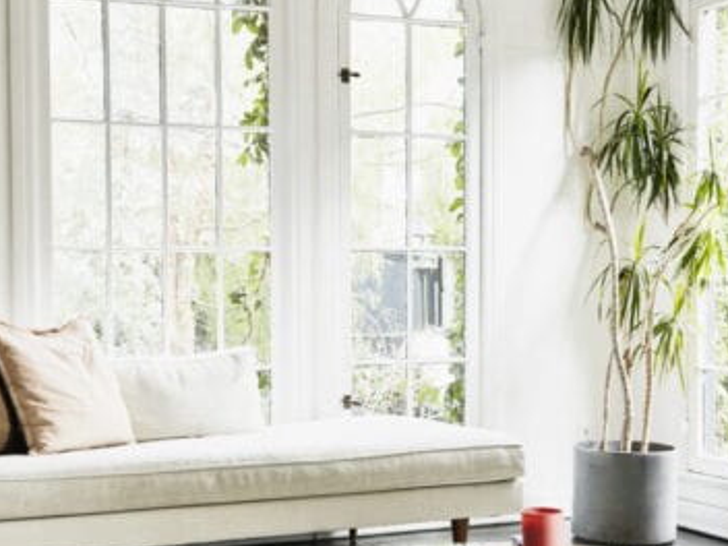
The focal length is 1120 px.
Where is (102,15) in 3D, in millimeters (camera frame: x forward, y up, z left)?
(4087, 944, 959)

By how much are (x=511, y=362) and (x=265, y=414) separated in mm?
1092

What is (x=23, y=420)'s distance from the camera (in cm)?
332

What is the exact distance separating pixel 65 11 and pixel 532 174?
2017 mm

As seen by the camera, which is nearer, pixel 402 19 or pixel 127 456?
pixel 127 456

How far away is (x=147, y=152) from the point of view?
416 cm

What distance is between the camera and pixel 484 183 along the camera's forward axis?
15.4 feet

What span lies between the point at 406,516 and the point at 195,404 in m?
0.83

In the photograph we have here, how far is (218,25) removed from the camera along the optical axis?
14.1 ft

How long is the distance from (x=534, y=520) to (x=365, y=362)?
2312 mm

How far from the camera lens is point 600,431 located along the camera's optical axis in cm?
487

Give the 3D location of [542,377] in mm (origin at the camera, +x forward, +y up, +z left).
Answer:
(4786, -444, -755)

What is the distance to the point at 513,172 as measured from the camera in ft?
15.6

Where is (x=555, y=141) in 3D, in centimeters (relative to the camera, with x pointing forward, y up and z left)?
(484, 55, -81)

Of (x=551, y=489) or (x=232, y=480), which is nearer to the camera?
(x=232, y=480)

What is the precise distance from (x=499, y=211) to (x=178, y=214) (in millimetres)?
1367

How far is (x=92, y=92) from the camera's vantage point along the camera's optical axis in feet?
13.3

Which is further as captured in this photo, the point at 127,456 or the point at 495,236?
the point at 495,236

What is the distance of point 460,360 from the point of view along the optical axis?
15.3ft

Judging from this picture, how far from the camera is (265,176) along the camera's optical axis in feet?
14.3

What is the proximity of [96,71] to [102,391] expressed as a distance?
1.25 metres
